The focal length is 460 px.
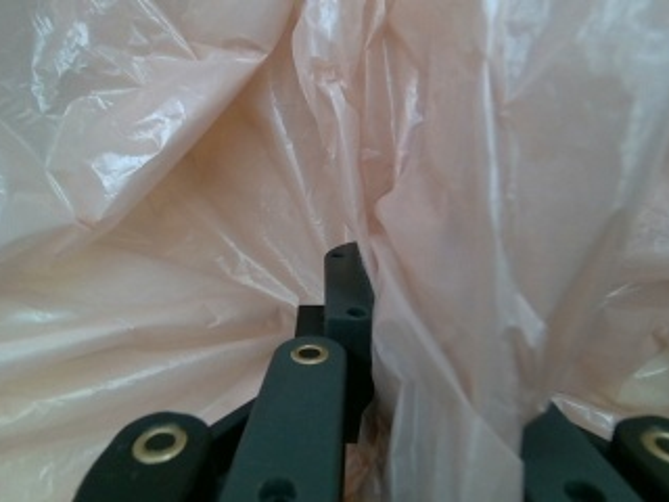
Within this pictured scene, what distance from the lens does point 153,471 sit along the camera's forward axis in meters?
0.053

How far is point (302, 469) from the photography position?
0.052m

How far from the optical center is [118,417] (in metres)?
0.163

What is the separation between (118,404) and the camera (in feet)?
0.538

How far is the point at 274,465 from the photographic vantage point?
0.172 ft

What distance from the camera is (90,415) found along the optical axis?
0.534ft
